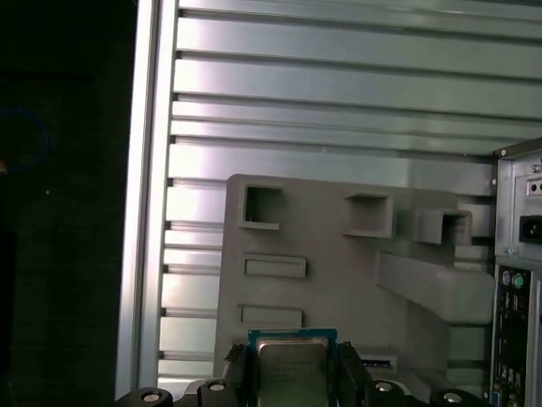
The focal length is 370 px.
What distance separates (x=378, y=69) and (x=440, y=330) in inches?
10.04

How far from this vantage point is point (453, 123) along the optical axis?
359mm

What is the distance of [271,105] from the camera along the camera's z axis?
35.1 cm

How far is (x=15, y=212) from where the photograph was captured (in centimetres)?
116.0

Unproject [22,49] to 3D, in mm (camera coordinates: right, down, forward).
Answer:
(-786, -489, 1176)

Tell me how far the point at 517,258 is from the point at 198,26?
1.182 feet

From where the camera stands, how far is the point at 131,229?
337 mm

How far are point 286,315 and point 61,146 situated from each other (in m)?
1.13

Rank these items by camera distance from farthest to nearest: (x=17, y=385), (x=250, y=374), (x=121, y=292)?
(x=17, y=385) > (x=121, y=292) > (x=250, y=374)

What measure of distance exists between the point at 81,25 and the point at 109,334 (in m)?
0.99

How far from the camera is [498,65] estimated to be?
0.36 meters

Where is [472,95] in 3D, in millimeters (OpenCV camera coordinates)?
(196, -105, 361)

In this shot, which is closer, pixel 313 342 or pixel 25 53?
pixel 313 342

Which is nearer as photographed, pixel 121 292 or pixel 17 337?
pixel 121 292

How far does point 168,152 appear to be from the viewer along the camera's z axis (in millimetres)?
345

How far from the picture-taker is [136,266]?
33.6 cm

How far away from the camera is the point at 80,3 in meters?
1.19

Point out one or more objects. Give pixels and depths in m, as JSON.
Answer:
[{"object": "cpu", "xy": [293, 378], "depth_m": 0.143}]
